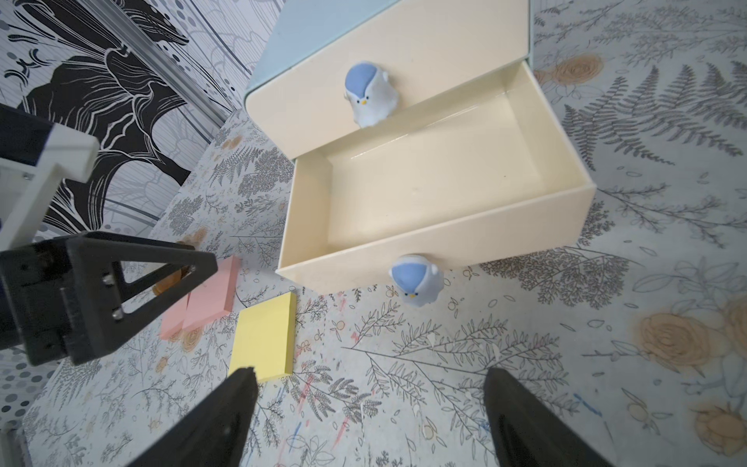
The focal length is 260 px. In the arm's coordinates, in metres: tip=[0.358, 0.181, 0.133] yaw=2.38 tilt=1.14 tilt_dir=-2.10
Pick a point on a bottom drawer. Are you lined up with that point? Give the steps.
Bottom drawer: pixel (463, 183)
Going straight down, the gripper lands at: (446, 409)
Error right in the picture ≈ 0.046 m
Error up in the picture ≈ 0.126 m
Picture right, in the arm's axes = (cos(yaw), sin(yaw)) = (cos(2.38), sin(2.38)) = (-0.724, 0.690)
Picture up, in the arm's axes = (-sin(yaw), cos(yaw)) = (-0.690, -0.724)
Move = error right · picture right + error up · picture up = 0.046 · (-0.724, 0.690) + 0.126 · (-0.690, -0.724) = (-0.120, -0.059) m
Target = tip + move = (0.358, 0.181) + (-0.120, -0.059) = (0.238, 0.122) m
Length of the move = √((-0.120)² + (-0.059)²) = 0.134 m
Lined up (within 0.02 m)? 0.134 ≥ 0.02, so no
